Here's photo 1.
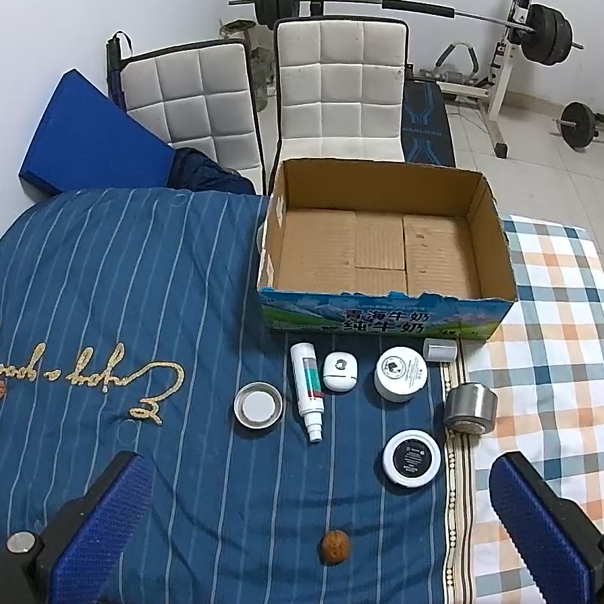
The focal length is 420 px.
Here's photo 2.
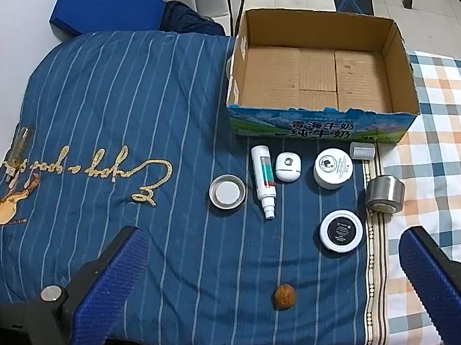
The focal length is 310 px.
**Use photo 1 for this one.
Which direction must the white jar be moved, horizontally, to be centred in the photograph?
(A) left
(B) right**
A

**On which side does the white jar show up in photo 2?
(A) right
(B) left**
A

